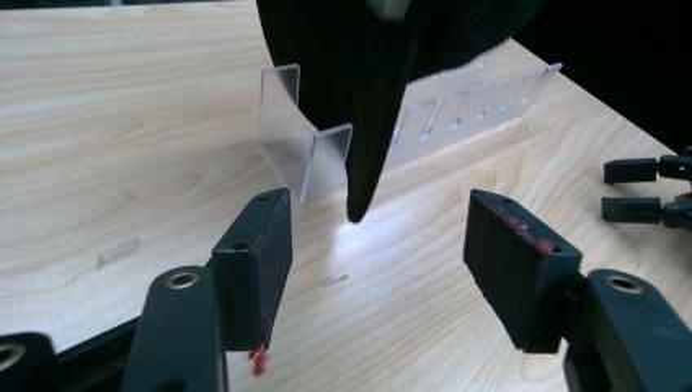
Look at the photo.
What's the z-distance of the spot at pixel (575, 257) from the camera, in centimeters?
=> Maybe 7.0 cm.
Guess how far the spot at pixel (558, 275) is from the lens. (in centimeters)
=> Close to 7.1 cm.
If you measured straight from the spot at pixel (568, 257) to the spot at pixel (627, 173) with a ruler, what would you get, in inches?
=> Around 16.6 in.
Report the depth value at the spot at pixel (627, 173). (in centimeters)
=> The spot at pixel (627, 173) sits about 39.3 cm away.
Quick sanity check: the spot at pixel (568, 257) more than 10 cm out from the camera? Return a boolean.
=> false
